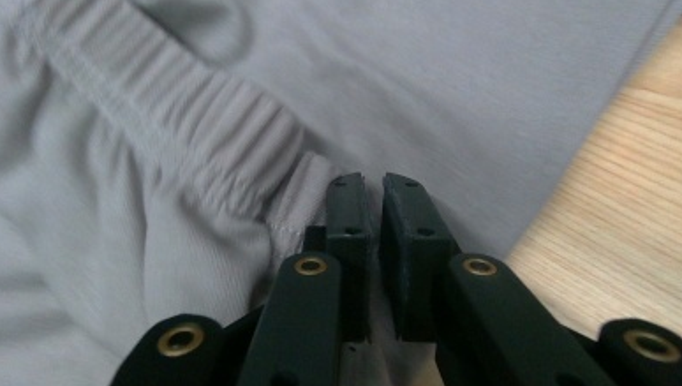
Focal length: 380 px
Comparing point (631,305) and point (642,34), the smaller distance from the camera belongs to point (631,305).
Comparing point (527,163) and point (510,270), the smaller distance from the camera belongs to point (510,270).
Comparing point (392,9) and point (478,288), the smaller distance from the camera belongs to point (478,288).
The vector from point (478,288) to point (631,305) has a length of 7 centimeters.
